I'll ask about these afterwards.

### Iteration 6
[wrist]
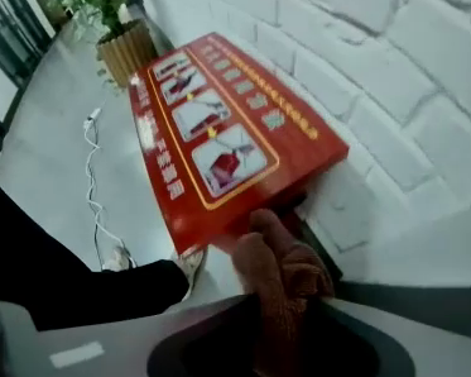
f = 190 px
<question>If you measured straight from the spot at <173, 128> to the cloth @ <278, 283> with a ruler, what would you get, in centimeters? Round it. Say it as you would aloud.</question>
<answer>Twenty centimetres.</answer>
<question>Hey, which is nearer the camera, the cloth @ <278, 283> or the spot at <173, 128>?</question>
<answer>The cloth @ <278, 283>.</answer>

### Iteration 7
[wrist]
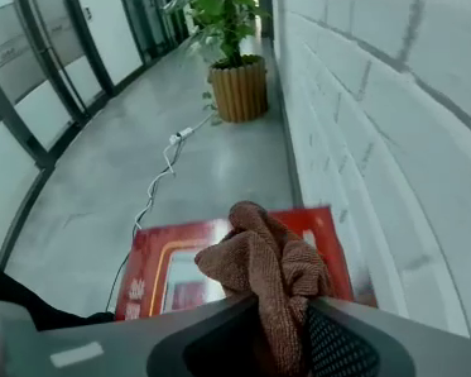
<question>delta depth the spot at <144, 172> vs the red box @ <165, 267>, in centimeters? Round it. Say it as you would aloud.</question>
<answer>One hundred ten centimetres.</answer>
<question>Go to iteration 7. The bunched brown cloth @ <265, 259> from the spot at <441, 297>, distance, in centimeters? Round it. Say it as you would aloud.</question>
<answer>Eleven centimetres.</answer>
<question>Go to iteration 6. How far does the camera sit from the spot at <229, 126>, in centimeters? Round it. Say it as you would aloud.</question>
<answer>Twenty centimetres.</answer>
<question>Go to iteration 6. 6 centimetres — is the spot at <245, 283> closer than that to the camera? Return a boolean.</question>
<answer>False</answer>
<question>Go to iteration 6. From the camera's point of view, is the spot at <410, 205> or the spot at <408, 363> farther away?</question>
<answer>The spot at <410, 205>.</answer>
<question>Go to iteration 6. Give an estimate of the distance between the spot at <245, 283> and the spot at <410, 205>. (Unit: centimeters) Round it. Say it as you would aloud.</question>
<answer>Twenty-two centimetres.</answer>
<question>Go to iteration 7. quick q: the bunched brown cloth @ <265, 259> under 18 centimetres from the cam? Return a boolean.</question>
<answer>True</answer>
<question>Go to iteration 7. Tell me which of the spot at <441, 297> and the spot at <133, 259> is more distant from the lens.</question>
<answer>The spot at <133, 259>.</answer>
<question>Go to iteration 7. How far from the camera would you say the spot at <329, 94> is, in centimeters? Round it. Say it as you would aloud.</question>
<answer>Twenty-seven centimetres.</answer>
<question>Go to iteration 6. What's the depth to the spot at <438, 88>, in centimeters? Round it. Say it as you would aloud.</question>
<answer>Nine centimetres.</answer>
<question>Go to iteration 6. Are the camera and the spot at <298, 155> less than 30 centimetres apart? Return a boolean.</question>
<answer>True</answer>
